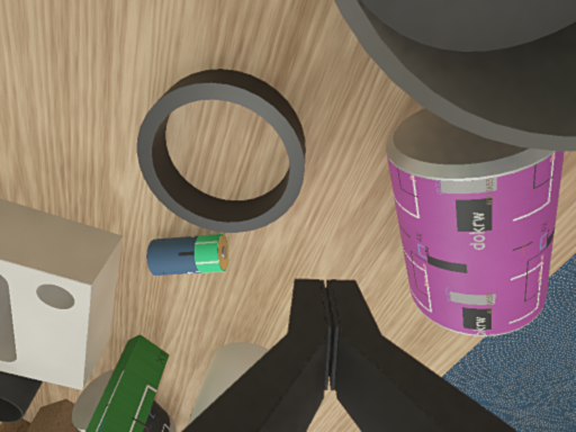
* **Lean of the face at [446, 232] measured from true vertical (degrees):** 57
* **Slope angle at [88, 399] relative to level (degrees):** 90
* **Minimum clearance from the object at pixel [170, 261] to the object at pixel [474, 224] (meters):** 0.12
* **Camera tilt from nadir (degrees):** 37
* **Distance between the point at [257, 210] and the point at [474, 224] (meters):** 0.12
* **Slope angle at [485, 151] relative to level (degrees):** 90
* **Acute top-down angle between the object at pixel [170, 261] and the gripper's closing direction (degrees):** 9
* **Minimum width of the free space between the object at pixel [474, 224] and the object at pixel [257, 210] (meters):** 0.04
